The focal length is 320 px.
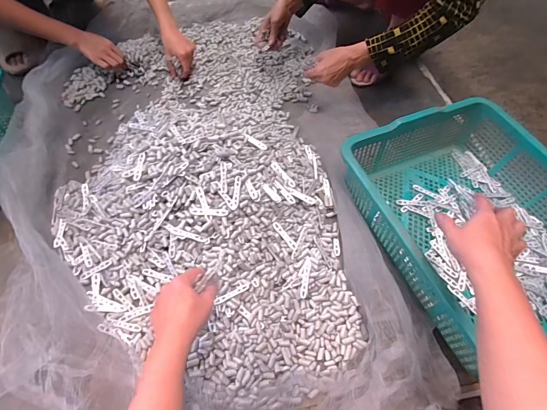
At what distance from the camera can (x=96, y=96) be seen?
891 millimetres

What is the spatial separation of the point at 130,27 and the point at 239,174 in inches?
29.95

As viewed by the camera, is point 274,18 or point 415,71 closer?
point 274,18

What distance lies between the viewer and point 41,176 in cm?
69.9

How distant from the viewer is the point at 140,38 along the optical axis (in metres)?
0.99

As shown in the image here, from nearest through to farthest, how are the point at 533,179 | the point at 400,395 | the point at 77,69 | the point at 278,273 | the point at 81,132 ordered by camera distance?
the point at 400,395, the point at 278,273, the point at 533,179, the point at 81,132, the point at 77,69

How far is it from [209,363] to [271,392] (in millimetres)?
109

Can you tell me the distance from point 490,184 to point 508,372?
1.803ft

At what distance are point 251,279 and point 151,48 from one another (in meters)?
0.79

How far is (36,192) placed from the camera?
680 mm

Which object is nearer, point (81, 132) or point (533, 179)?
point (533, 179)

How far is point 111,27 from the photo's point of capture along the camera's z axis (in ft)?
3.38

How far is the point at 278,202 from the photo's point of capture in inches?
24.85

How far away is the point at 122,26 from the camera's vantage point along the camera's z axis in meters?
1.03

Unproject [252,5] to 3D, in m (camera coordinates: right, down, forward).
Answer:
(-0.074, -0.694, 1.114)

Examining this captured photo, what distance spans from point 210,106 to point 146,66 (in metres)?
0.26

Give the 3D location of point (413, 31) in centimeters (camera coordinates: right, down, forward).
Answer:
(28.6, -35.3, 65.2)

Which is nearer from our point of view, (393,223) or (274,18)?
(393,223)

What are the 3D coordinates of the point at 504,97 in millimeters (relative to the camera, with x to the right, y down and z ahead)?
(782, -364, 1081)

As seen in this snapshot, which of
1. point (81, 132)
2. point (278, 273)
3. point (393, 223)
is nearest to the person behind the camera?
point (393, 223)

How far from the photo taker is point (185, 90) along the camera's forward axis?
2.946ft

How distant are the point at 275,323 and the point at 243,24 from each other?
37.62 inches

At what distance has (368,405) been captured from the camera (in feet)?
1.41
